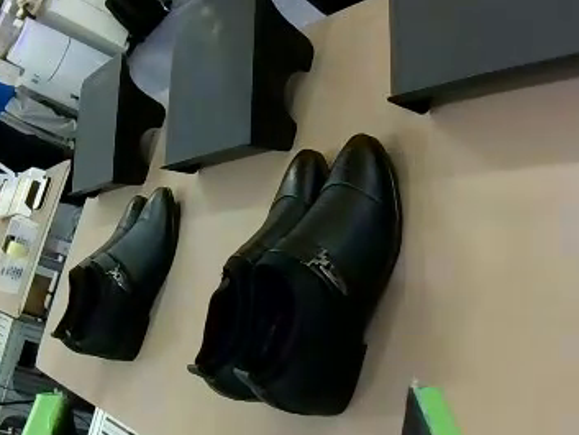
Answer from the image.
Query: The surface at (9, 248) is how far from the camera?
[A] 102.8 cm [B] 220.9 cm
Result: B
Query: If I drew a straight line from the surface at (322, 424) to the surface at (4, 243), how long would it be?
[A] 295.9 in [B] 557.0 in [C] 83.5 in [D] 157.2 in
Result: C
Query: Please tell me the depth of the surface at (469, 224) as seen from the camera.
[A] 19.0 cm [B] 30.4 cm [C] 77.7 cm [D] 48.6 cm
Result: D
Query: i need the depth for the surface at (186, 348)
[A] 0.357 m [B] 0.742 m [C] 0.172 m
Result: B
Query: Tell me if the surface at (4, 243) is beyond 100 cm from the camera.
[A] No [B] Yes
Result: B
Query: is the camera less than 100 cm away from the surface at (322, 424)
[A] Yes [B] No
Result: A
